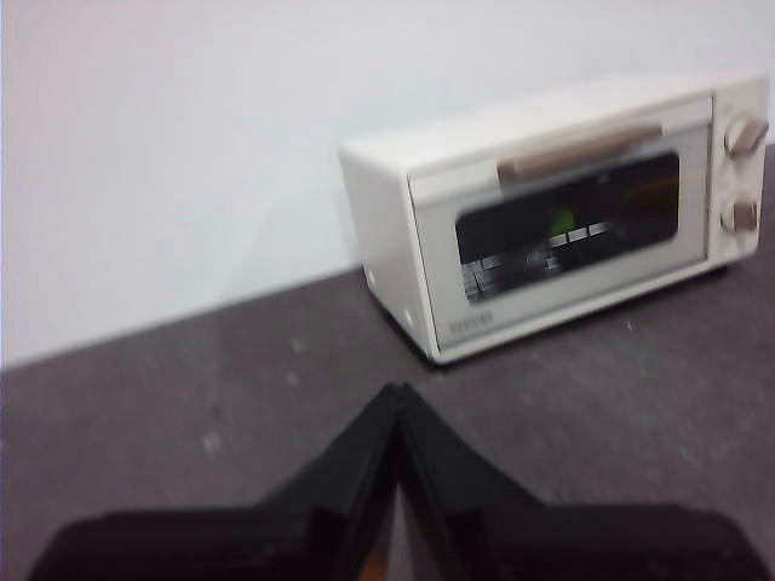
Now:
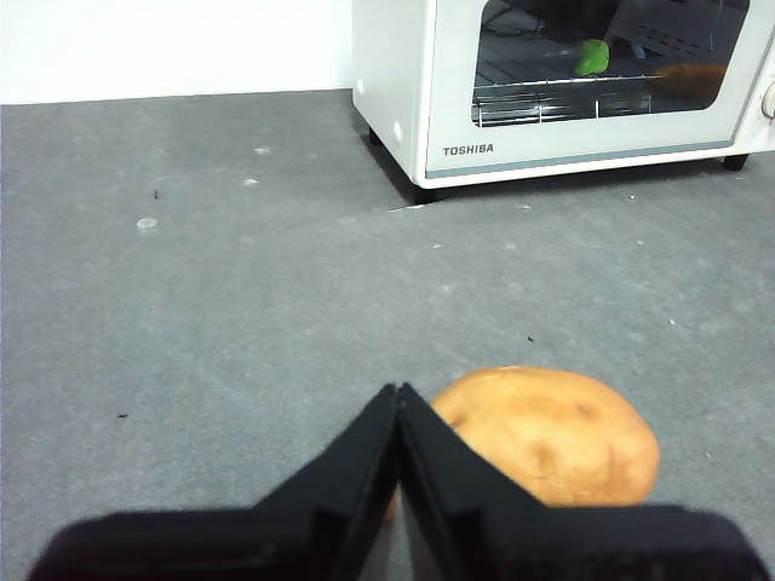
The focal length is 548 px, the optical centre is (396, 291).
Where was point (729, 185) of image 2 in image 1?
[717, 294]
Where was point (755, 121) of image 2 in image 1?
[720, 236]
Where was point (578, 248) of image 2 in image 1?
[587, 390]
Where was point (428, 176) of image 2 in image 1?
[441, 350]
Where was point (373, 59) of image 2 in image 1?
[377, 257]
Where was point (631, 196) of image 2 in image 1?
[628, 324]
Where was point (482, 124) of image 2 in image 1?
[477, 296]
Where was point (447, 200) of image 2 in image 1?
[464, 362]
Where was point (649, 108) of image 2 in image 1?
[620, 248]
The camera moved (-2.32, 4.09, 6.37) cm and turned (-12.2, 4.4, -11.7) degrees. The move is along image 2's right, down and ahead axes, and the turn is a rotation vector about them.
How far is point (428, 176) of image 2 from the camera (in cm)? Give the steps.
In image 1: (441, 350)
Lens distortion: small
With the camera's turn undone = (441, 350) rotated by (12.2, -4.4, 11.7) degrees = (398, 237)
Shift in y = 237 - 176 = 61 px
Pixels from centre = 237 - 291 = -54 px
Depth = (focal length × move down - pixels from centre × move ahead) / shift = (548 × 4.09 - (-54) × 6.37) / 61 = (2241.32 - (-343.98)) / 61 = 2585.3 / 61 = 42.4 cm
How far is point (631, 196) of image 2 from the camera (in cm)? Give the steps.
In image 1: (628, 324)
Lens distortion: small
With the camera's turn undone = (628, 324) rotated by (12.2, -4.4, 11.7) degrees = (581, 249)
Shift in y = 249 - 196 = 53 px
Pixels from centre = 249 - 291 = -42 px
Depth = (focal length × move down - pixels from centre × move ahead) / shift = (548 × 4.09 - (-42) × 6.37) / 53 = (2241.32 - (-267.54)) / 53 = 2508.86 / 53 = 47.3 cm
